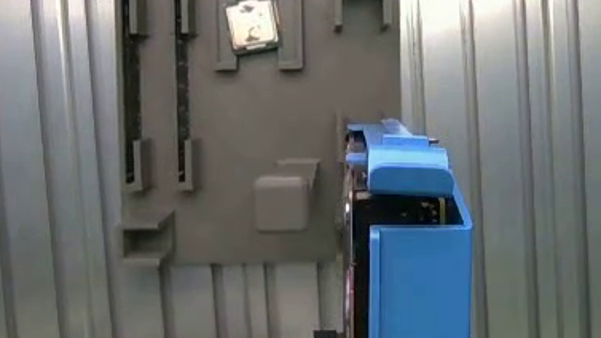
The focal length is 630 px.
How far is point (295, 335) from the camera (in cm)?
47.9
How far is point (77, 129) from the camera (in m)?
0.471
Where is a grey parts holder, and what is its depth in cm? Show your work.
Position in the image: (231, 129)
Endpoints: (121, 117), (400, 111)
Apparent span = sqrt((400 - 121)^2 + (117 - 111)^2) = 279 px
Physical span ≈ 19.9 cm
Distance from the camera = focal length * physical span / apparent span = 630 * 19.9 / 279 = 44.9 cm
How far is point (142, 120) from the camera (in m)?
0.459
